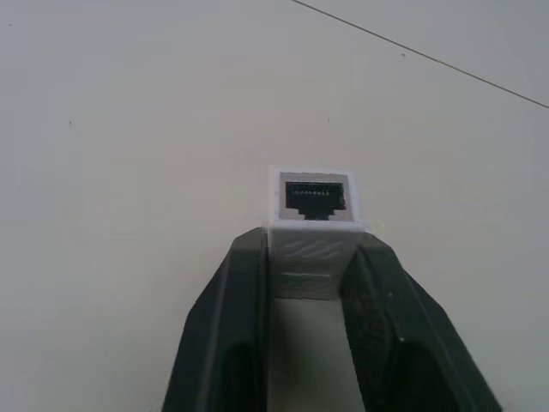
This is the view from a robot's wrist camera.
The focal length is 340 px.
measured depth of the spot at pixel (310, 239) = 8 cm
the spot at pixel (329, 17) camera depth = 19 cm
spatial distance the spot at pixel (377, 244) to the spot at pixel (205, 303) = 4 cm
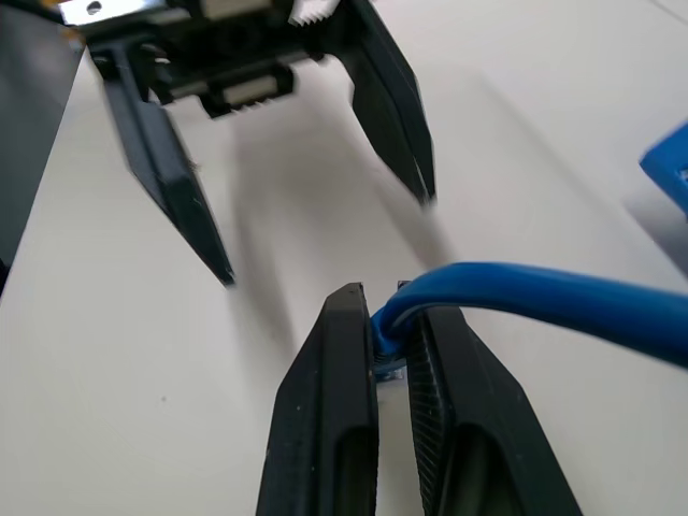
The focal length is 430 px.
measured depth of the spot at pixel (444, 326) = 7 cm
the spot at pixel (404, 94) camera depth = 14 cm
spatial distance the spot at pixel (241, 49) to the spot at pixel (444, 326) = 12 cm
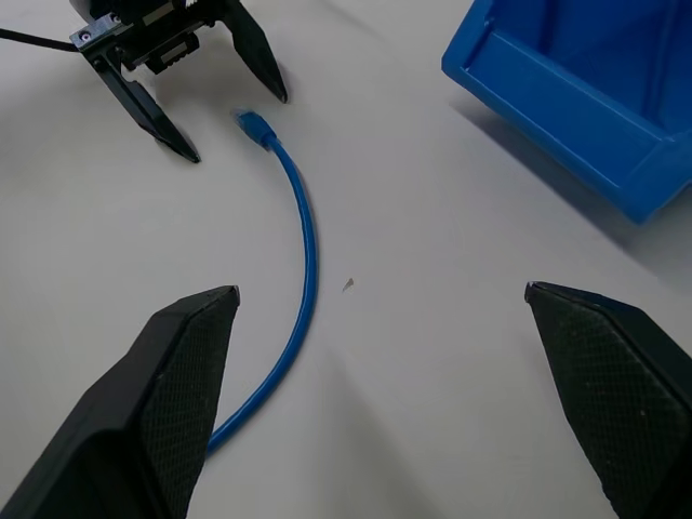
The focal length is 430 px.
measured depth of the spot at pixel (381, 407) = 15 cm
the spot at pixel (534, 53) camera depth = 17 cm
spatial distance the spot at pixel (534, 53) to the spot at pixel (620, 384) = 15 cm
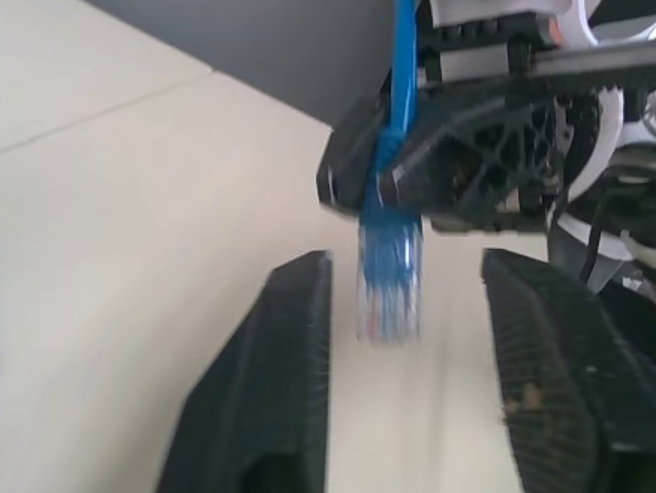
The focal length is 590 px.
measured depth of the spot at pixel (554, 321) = 7 cm
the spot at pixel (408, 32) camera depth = 16 cm
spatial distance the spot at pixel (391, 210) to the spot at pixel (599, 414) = 8 cm
